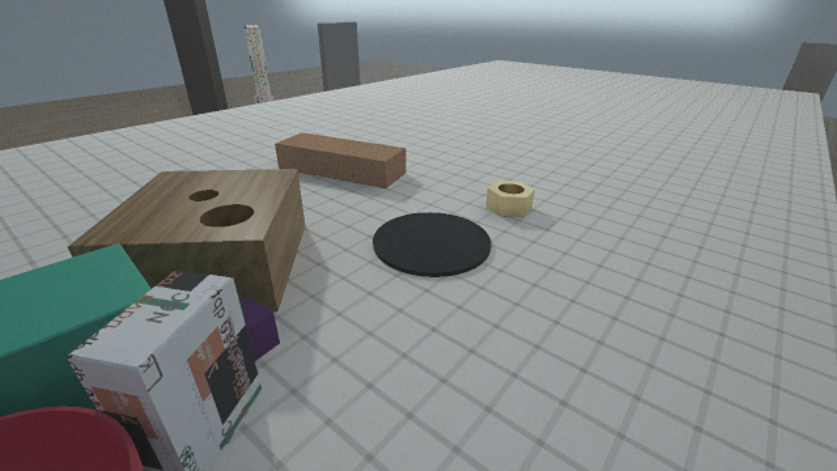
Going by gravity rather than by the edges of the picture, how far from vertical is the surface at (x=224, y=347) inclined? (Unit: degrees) 0
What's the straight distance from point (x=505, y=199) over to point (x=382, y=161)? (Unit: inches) 5.2
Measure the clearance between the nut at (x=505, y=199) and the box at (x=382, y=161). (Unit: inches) 4.2
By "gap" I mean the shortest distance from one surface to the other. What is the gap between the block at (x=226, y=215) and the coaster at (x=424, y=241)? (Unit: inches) 2.3
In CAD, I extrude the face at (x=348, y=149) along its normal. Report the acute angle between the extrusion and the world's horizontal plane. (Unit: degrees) 88
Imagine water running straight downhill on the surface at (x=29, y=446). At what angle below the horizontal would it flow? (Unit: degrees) 75
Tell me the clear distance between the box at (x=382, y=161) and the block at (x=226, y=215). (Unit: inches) 4.0
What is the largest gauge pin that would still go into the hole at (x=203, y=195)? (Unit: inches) 0.8
